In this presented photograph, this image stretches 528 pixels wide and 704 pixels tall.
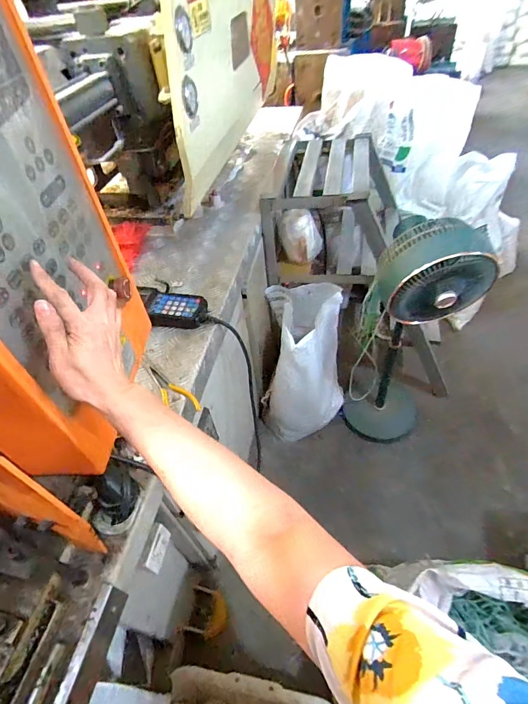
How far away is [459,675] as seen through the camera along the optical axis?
21.1 centimetres

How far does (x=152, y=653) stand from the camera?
0.996 meters

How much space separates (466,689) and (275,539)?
166 millimetres

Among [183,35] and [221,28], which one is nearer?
[183,35]

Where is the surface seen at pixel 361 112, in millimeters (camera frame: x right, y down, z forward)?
(387, -953, 1500)

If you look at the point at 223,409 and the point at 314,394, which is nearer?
the point at 223,409

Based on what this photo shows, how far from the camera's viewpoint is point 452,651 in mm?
232

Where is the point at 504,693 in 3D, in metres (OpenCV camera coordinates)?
(0.126, 0.178, 0.197)

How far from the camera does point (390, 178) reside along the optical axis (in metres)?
1.539

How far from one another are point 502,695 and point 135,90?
113.0 centimetres

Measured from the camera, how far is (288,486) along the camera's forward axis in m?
1.496

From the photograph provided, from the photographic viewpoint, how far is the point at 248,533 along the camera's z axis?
343 mm

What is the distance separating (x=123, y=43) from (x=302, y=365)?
3.060 ft

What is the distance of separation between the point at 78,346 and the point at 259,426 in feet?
3.895

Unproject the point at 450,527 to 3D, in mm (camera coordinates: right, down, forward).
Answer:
(626, 592, 1268)

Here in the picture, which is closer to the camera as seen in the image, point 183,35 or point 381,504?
point 183,35

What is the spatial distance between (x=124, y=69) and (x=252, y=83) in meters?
0.618

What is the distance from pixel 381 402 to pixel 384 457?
211 millimetres

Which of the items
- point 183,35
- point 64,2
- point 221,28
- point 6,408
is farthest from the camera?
point 221,28

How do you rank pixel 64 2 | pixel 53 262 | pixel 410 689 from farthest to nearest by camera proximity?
pixel 64 2, pixel 53 262, pixel 410 689

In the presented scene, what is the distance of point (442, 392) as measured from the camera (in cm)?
153.8

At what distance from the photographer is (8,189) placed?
36.1 centimetres

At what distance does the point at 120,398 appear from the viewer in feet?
1.207
